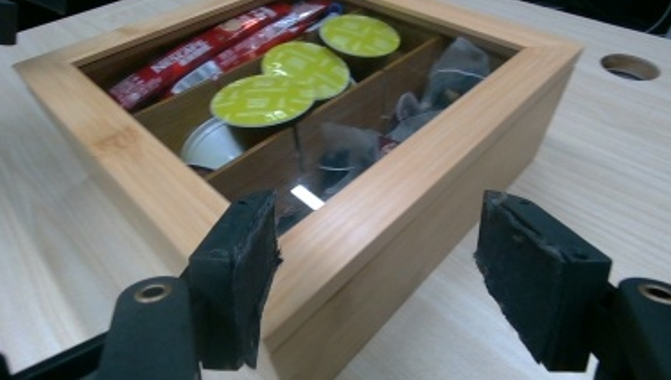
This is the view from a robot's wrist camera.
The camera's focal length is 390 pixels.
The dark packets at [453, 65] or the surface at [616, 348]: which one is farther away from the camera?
dark packets at [453, 65]

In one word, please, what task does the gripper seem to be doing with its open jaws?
Grasping

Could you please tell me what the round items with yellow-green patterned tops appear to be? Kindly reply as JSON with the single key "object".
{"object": "capsules"}

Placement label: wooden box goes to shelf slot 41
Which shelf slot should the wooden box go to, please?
Shelf slot 41

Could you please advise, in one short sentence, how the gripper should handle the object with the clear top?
Grip its wooden side firmly and keep it level so the contents don't shift.

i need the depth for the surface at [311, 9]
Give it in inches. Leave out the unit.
11.7

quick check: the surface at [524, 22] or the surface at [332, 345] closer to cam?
surface at [332, 345]

